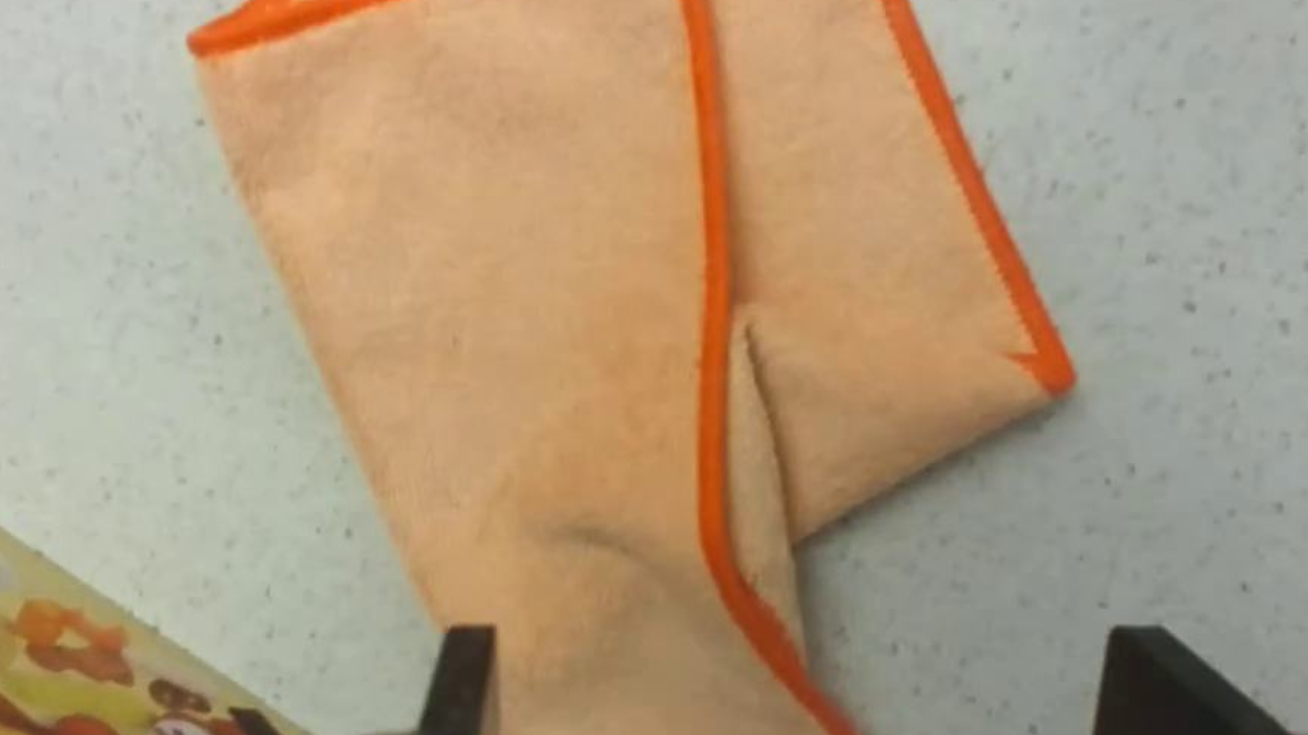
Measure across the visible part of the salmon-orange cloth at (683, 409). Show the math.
Physical size ≈ 17.3 cm
Edge pixels: (394, 538), (1020, 261)
Size in pixels = sqrt((1020 - 394)^2 + (538 - 261)^2) = 685 px
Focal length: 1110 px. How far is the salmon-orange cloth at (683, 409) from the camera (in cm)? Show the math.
Distance = focal length * physical size / size in pixels = 1110 * 17.3 / 685 = 28.0 cm
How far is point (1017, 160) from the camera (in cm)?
24.2
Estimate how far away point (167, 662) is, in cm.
33.0
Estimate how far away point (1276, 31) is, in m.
0.222
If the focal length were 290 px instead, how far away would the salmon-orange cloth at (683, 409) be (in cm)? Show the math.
Distance = focal length * physical size / size in pixels = 290 * 17.3 / 685 = 7.3 cm
